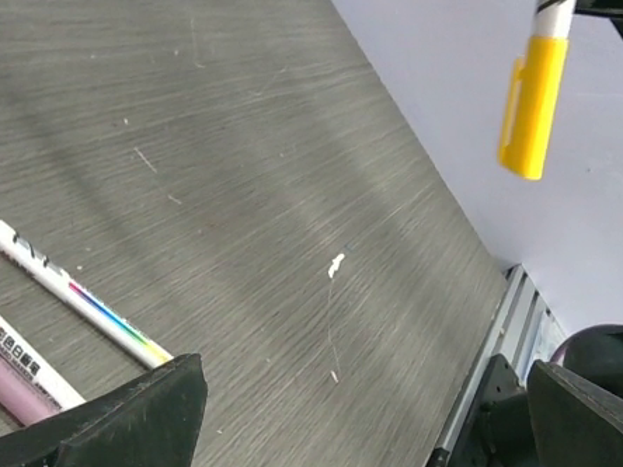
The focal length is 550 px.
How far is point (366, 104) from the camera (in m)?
0.562
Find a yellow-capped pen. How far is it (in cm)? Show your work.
Location: (533, 91)
Endpoints: (515, 66), (561, 75)
Size in the image = √((561 - 515)² + (75 - 66)²) = 47 px
Actual size ≈ 1.4 cm
Distance = focal length · actual size / size in the image = 550 · 1.4 / 47 = 16.4 cm
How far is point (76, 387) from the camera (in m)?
0.230
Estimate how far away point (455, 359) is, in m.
0.492
